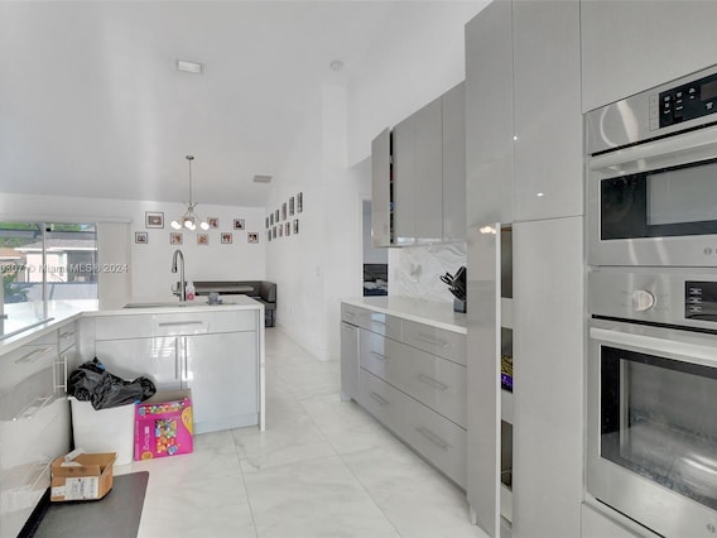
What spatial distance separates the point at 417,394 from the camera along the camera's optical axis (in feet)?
7.04

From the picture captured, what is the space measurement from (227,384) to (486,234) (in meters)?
2.04

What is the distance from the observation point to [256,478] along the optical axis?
2.08m

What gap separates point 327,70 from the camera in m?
4.30

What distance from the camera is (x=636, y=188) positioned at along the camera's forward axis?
106 cm

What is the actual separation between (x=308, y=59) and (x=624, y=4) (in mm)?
3622

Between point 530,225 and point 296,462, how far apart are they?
71.7 inches

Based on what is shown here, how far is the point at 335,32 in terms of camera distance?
372cm

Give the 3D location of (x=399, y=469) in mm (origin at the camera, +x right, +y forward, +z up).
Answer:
(229, 2142, -1109)

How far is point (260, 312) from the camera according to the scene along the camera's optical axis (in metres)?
2.76

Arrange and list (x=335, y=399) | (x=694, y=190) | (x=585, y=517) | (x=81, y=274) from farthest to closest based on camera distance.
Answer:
1. (x=81, y=274)
2. (x=335, y=399)
3. (x=585, y=517)
4. (x=694, y=190)

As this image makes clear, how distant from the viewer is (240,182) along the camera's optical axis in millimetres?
7509

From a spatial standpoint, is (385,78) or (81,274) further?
(81,274)

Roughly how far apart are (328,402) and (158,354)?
1371 millimetres

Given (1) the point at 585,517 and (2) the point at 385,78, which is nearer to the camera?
(1) the point at 585,517

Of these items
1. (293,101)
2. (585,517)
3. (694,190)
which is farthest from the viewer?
(293,101)

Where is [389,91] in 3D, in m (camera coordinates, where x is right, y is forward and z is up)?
(0.29, 3.62, 1.66)

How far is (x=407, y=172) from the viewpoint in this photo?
9.02ft

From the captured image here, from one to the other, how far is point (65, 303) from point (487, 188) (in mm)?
2735

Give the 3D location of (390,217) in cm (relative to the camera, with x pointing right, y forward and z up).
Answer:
(25, 295, 39)

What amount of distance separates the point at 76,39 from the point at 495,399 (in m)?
4.59

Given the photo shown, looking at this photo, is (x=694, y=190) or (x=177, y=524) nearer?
(x=694, y=190)

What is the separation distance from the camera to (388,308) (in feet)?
8.31
